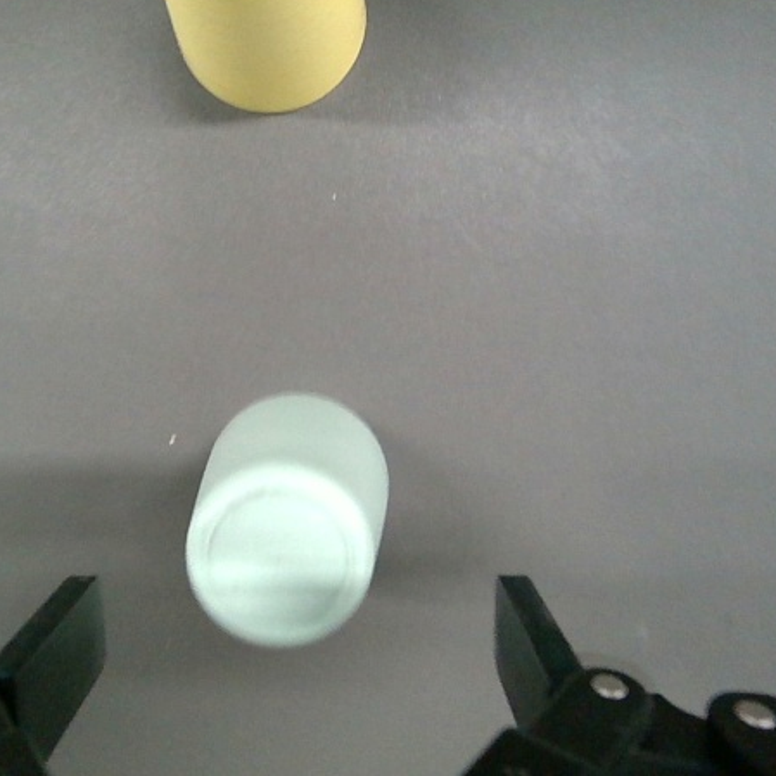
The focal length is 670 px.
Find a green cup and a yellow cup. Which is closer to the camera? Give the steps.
Green cup: pixel (287, 522), depth ≈ 18.3 cm
Yellow cup: pixel (263, 19), depth ≈ 20.5 cm
Depths: 18.3 < 20.5
Closer: green cup
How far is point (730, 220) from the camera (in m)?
0.272
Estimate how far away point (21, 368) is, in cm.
27.8
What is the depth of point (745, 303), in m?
0.274
